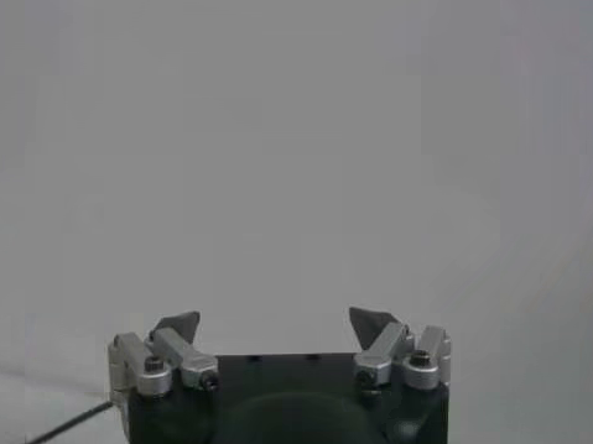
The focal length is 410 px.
(1) Checking: how far is pixel [448, 17] from pixel [103, 421]? (Unit: cm)
Solution: 53.6 cm
(2) Length of the straight line joining pixel [344, 94] and pixel [570, 106]? (Unit: cm)
Solution: 19.4 cm
(3) Pixel [344, 94] — depth? (Unit: cm)
Solution: 38.7 cm
(4) Tell me the distance between the camera and pixel [123, 31]. (Unit: cm)
Solution: 38.9 cm
(5) What is the depth value of pixel [64, 105]? (Unit: cm)
Solution: 41.1 cm
(6) the depth at pixel [570, 106]? (Unit: cm)
Solution: 37.3 cm
(7) At what distance from the camera does pixel [305, 304] appear? (Unit: cm)
Solution: 43.5 cm
